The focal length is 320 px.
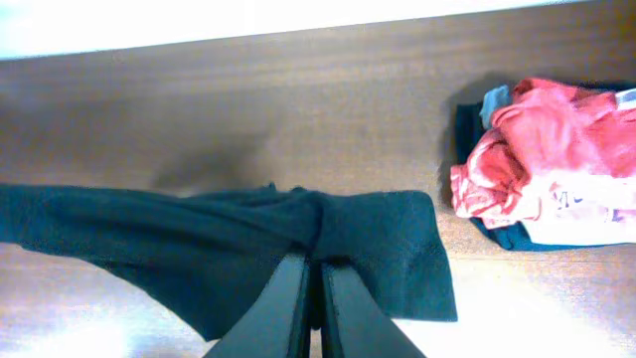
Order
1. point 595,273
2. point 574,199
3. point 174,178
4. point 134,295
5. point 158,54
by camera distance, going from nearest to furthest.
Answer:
point 574,199, point 595,273, point 134,295, point 174,178, point 158,54

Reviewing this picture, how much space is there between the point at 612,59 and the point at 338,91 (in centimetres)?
49.8

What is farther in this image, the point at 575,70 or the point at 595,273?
the point at 575,70

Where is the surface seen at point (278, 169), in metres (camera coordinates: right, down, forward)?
(-0.069, -0.016, 0.615)

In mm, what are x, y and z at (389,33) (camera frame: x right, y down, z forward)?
(155, -303, 674)

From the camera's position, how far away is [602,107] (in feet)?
1.45

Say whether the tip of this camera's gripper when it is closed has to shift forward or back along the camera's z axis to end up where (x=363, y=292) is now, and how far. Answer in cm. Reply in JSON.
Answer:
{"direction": "back", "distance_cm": 2.8}

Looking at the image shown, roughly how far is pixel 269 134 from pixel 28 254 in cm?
54.2

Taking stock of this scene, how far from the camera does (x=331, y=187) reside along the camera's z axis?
0.59 m

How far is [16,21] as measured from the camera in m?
0.71

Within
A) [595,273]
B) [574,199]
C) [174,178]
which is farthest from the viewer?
[174,178]

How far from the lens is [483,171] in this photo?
1.599ft

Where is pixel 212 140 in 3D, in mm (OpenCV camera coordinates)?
(-211, -76, 659)

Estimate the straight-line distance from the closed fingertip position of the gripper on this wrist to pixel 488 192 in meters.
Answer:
0.47

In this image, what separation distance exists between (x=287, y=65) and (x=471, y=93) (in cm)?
37.2

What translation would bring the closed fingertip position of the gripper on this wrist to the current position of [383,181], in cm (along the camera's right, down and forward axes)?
(12.1, -2.8, 48.0)

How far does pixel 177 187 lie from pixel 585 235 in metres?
0.68

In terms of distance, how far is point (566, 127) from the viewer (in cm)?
43.6

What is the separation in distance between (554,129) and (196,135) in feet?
2.03

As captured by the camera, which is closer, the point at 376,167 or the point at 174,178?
the point at 376,167

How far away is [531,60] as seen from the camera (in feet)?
1.98

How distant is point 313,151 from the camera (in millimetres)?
615

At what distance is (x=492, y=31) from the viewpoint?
637 millimetres

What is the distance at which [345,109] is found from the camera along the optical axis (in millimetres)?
632

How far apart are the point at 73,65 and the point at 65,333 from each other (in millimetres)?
622

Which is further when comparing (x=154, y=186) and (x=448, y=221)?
(x=154, y=186)

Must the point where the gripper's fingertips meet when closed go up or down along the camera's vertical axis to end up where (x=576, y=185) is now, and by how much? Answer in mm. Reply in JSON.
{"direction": "up", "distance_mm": 25}
